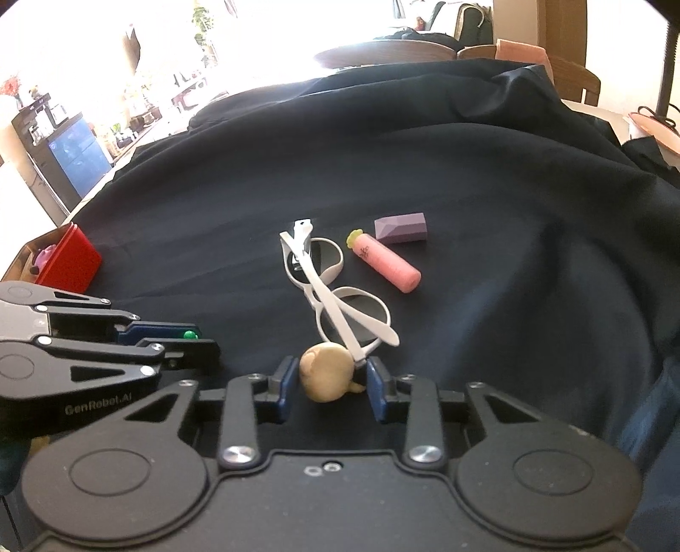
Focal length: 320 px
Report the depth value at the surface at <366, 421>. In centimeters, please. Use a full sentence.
From where the picture was taken, the surface at <366, 421> is about 15.0 centimeters away.
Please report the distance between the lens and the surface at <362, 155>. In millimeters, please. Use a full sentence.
Relative to the camera, the surface at <362, 155> sits at a depth of 301 millimeters.
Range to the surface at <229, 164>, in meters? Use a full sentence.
The surface at <229, 164> lies at roughly 0.334 meters from the camera.
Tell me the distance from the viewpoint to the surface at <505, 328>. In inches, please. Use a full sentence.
From the viewpoint of this photo, the surface at <505, 328> is 6.4 inches away.
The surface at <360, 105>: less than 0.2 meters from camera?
No
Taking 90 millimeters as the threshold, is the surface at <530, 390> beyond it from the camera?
Yes
